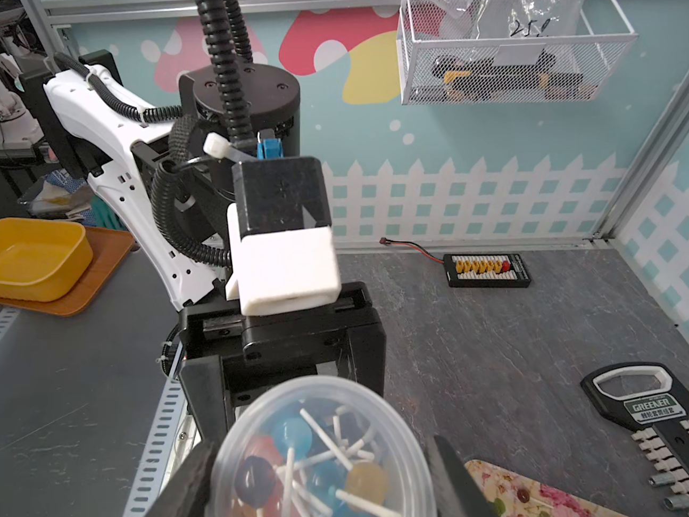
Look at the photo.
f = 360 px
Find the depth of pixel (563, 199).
798 mm.
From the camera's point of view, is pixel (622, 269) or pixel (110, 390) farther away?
Pixel (622, 269).
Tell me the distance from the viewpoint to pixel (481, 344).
610 mm.
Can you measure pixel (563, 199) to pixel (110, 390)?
921 mm.
